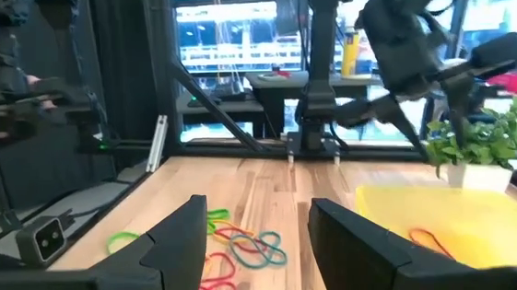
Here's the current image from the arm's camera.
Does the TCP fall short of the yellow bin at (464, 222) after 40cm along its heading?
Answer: no
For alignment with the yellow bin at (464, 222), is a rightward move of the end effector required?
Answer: yes
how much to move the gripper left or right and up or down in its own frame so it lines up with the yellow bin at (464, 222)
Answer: right by 31.1cm and down by 17.7cm
